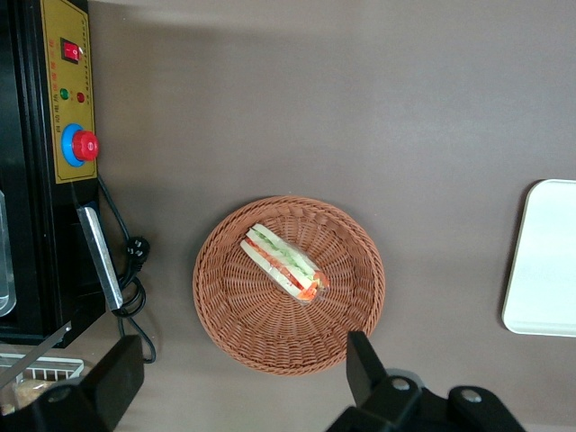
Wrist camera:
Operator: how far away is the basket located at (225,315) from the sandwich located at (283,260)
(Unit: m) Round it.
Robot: 0.17 m
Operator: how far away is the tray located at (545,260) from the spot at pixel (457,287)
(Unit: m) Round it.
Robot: 0.15 m
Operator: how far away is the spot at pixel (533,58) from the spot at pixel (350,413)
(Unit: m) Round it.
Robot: 0.61 m
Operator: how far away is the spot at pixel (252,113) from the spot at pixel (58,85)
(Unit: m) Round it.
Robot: 0.25 m
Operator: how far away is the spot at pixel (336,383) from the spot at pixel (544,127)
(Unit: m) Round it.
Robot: 0.54 m
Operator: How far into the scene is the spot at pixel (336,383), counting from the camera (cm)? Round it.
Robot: 63 cm
